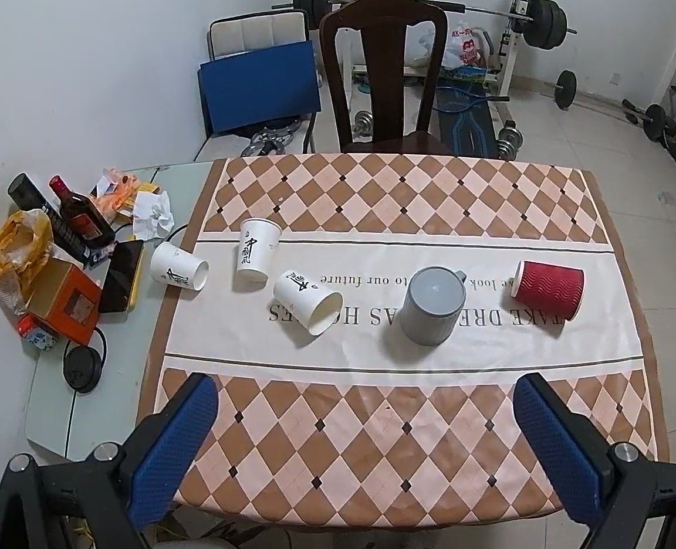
Q1. Any idea how far the grey mug @ (433, 305) is from the wooden chair @ (383, 75)? (Unit: m) Roughly is fine.
A1. ~0.92 m

Q2. Give the 3D distance separating the point at (476, 371) and the white paper cup @ (310, 304). (Unit: m) Roughly is fine.
A2. ~0.26 m

Q3. What's the depth of the dark bottle @ (81, 213) in this frame? (Unit: m) Roughly is fine.
A3. ~0.58 m

